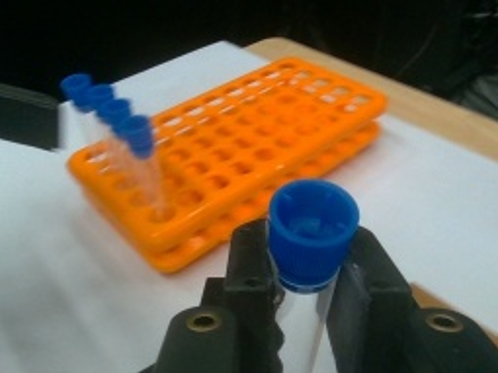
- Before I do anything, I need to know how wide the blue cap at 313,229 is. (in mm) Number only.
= 16
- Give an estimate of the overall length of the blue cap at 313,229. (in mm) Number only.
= 22
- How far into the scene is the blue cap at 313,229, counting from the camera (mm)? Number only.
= 85
